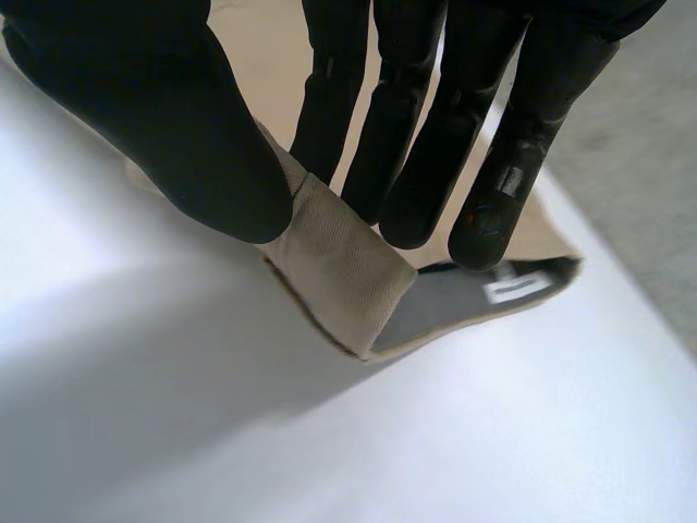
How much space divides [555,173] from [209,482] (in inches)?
24.49

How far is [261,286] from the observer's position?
217 millimetres

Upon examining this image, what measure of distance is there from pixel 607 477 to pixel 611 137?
0.443 metres

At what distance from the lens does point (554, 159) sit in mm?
621

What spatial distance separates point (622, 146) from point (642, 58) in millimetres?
107

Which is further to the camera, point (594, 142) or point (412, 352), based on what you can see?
point (594, 142)

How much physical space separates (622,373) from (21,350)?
487 mm

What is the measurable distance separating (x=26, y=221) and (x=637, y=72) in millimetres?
655

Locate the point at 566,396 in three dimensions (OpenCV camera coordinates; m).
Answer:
(0.178, 0.110, 0.340)

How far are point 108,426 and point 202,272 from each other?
0.075 m

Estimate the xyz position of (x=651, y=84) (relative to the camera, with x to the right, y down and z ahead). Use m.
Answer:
(0.384, -0.217, 0.530)

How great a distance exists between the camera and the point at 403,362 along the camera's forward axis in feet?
0.838

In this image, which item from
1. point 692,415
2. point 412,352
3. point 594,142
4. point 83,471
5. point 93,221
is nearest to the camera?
point 83,471

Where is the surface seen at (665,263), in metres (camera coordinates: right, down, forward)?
(0.429, 0.007, 0.567)

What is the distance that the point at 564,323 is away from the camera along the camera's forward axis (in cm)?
40.6

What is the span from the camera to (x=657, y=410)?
43.1 centimetres

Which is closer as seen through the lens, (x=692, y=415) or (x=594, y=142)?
(x=692, y=415)

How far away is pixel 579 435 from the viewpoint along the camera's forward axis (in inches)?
12.74

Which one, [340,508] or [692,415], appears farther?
[692,415]

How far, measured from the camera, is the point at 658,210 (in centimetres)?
55.8

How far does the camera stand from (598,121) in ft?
1.889

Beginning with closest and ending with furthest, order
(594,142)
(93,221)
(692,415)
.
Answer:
(93,221) < (692,415) < (594,142)

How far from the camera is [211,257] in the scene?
0.209 metres
